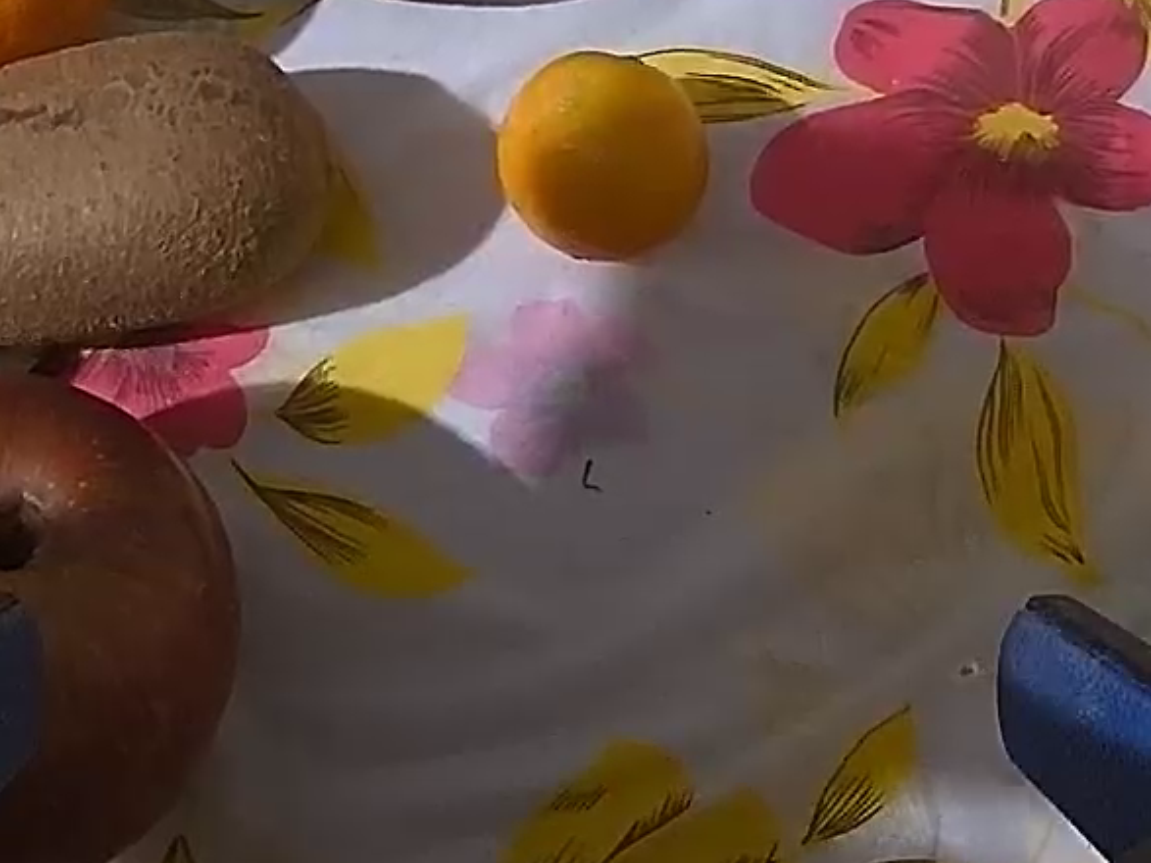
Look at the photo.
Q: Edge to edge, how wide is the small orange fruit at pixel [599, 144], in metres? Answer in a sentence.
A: Side to side, the width of the small orange fruit at pixel [599, 144] is about 0.032 metres.
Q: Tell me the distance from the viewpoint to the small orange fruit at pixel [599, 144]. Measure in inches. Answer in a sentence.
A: The distance between the lens and the small orange fruit at pixel [599, 144] is 8.5 inches.
